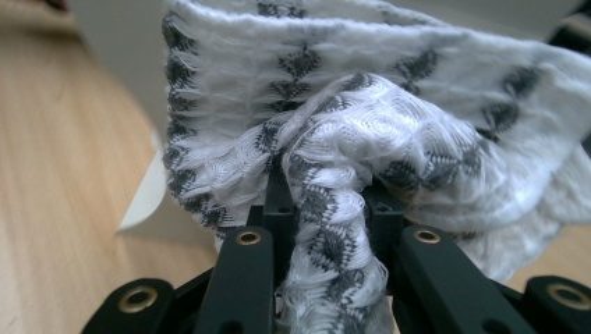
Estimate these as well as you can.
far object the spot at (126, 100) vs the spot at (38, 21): the spot at (38, 21)
